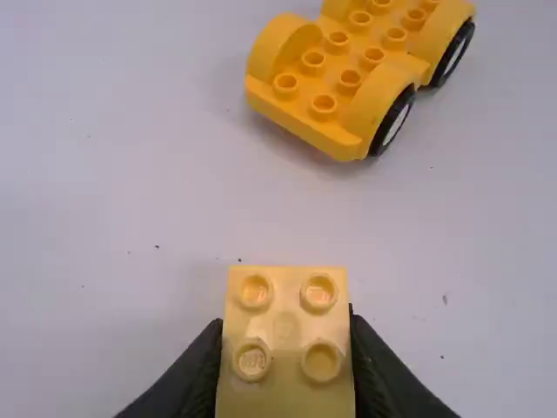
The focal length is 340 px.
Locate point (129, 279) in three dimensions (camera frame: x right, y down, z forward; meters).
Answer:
(-0.051, 0.022, 0.110)

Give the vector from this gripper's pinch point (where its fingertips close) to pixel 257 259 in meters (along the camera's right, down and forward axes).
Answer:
(-0.010, -0.019, 0.018)

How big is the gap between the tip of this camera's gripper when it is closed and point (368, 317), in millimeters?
27

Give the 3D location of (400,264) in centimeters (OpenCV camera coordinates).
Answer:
(3.8, 1.7, 11.3)

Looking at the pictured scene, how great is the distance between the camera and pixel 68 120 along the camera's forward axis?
0.14 metres

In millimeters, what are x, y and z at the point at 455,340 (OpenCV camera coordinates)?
(51, 39, 102)

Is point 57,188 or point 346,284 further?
point 57,188

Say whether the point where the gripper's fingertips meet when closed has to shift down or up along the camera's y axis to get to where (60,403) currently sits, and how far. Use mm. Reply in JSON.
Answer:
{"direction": "down", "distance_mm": 19}

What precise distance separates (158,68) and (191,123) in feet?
0.13

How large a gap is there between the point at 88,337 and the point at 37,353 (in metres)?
0.01

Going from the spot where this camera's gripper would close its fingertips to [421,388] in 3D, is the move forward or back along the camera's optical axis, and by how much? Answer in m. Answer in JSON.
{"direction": "back", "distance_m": 0.036}

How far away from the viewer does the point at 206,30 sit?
6.68 inches

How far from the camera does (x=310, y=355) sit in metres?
0.08

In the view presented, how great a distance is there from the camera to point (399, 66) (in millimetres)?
116

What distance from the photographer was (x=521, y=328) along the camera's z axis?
103mm

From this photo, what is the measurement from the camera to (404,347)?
0.10 m

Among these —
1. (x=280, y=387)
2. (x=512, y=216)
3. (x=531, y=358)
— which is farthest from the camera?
(x=512, y=216)

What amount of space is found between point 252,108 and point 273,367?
4.11 inches

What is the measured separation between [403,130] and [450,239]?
1.96 inches

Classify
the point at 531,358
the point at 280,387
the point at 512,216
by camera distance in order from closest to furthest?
the point at 280,387, the point at 531,358, the point at 512,216

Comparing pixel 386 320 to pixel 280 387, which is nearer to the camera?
pixel 280 387

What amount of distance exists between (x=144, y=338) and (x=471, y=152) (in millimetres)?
136

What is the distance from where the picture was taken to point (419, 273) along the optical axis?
11.1 centimetres

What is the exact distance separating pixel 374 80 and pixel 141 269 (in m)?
0.10

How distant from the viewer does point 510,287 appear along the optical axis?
109mm

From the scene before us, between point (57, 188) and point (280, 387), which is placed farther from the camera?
point (57, 188)

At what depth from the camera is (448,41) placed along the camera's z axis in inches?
5.00
